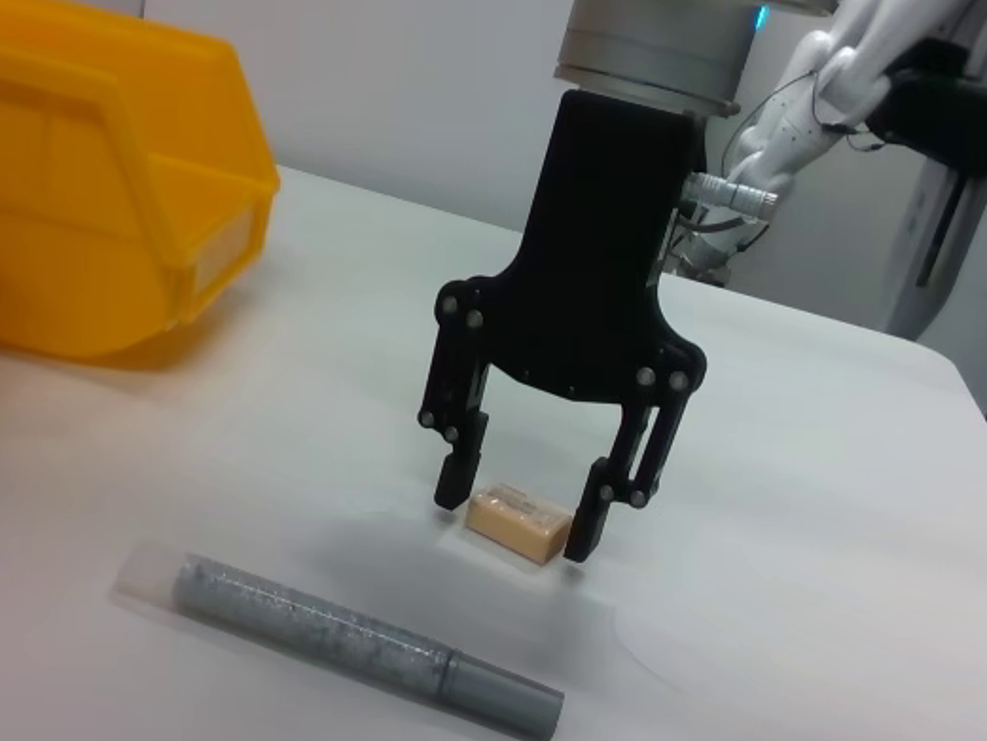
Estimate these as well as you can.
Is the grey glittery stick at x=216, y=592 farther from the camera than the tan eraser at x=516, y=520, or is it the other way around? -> The tan eraser
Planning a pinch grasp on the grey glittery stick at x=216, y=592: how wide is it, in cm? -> 1.5 cm
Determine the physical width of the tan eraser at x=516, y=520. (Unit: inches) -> 0.8 in
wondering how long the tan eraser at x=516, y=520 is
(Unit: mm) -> 36 mm
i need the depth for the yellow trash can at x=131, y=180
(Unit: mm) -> 425 mm
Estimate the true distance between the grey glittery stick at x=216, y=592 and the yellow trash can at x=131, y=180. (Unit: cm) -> 16.7 cm
